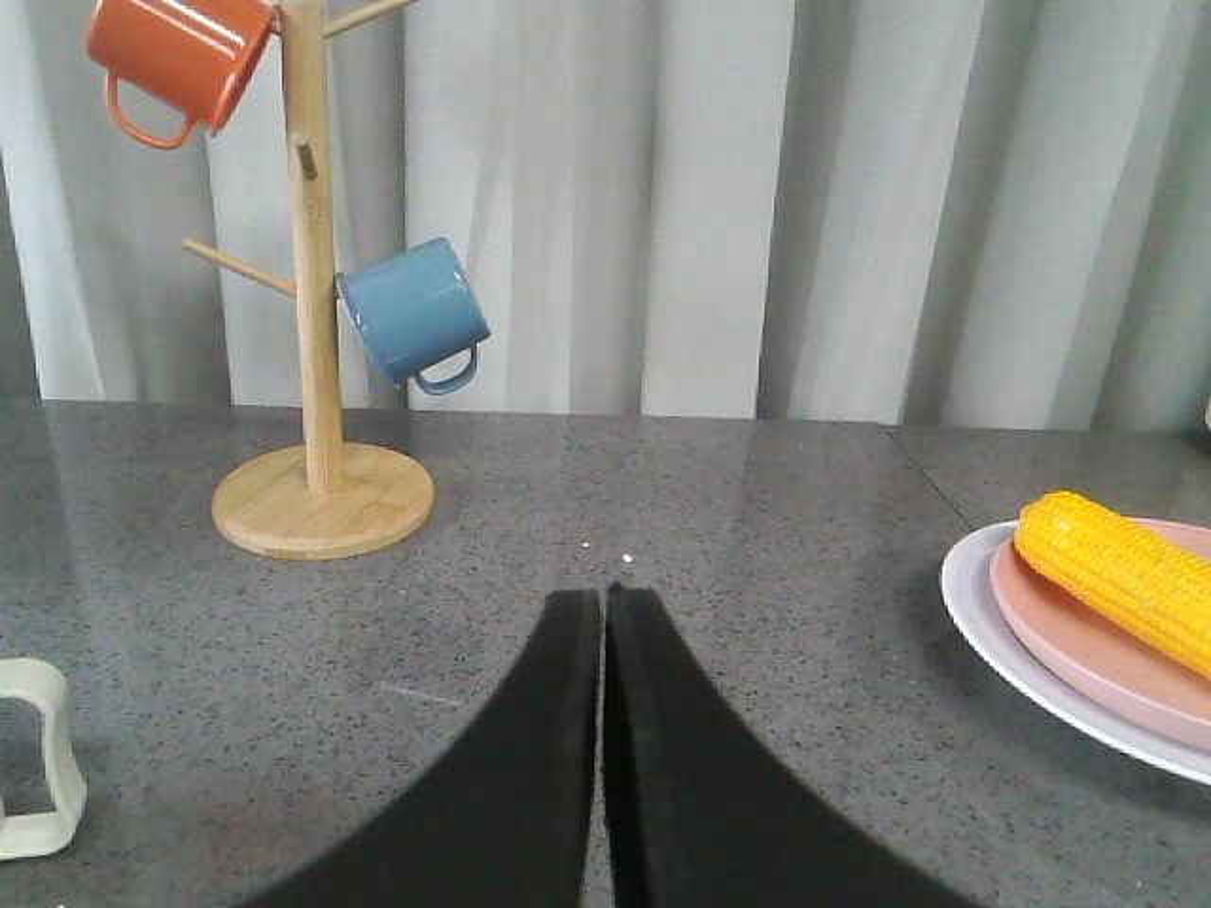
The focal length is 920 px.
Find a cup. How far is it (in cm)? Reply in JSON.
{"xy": [409, 303], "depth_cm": 51.7}
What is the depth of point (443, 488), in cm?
62.0
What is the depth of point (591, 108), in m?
0.660
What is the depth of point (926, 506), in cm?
64.8
